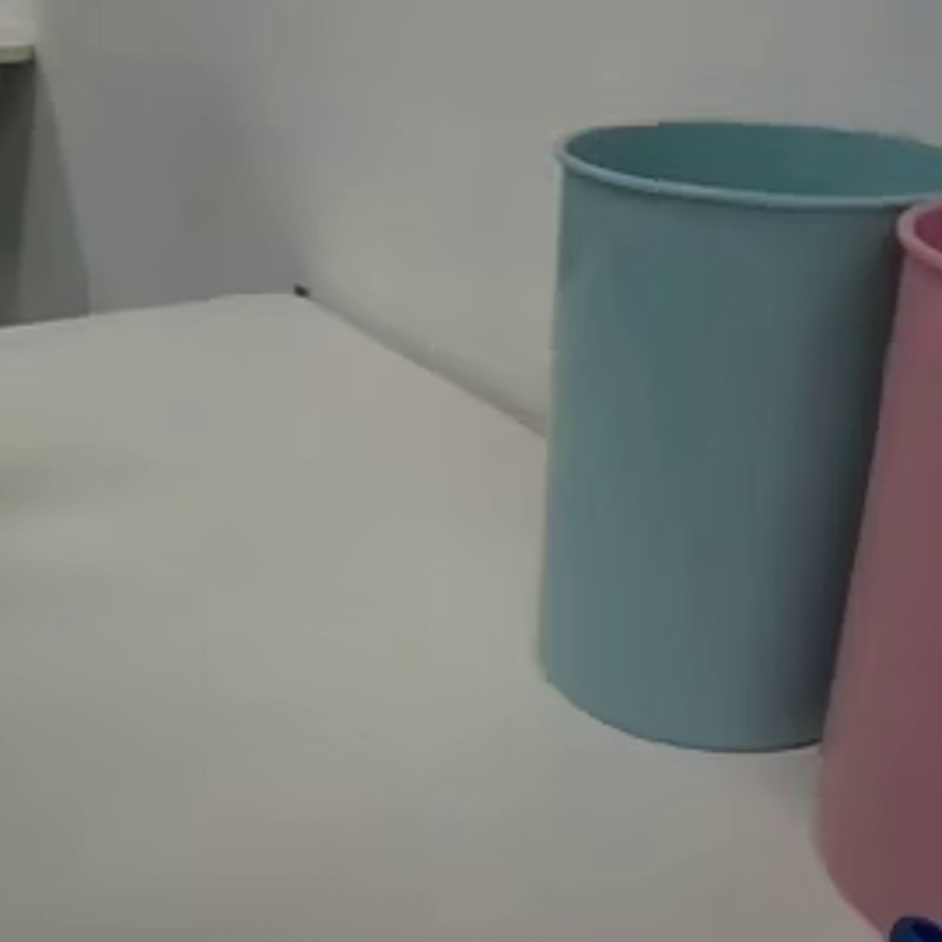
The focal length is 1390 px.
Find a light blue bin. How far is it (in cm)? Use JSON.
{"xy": [719, 344], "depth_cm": 47.7}
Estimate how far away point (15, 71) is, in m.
1.76
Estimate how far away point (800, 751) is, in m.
0.56
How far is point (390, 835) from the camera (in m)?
0.51
